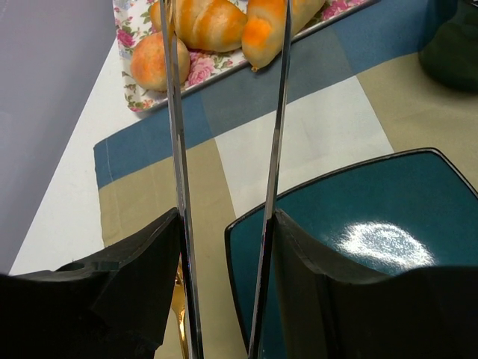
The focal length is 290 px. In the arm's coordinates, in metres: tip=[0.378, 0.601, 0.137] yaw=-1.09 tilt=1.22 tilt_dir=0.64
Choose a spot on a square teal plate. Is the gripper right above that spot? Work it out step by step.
Square teal plate: pixel (359, 216)
Spot straight below the gripper: (280, 238)
Gap right in the image ≈ 0.063 m
Gap up in the image ≈ 0.011 m
Image right, in the arm's axes = (cos(yaw), sin(yaw)) = (cos(-1.09), sin(-1.09)) = (0.462, -0.887)
Image up, in the arm's axes = (-sin(yaw), cos(yaw)) = (0.887, 0.462)
Move = gap right · image right + gap up · image up = 0.063 · (0.462, -0.887) + 0.011 · (0.887, 0.462) = (0.039, -0.051) m
New position = tip + move = (0.378, 0.601) + (0.039, -0.051) = (0.417, 0.550) m
Length of the move = √(0.039² + (-0.051)²) = 0.064 m
Lined up (within 0.02 m)? 0.064 ≥ 0.02, so no
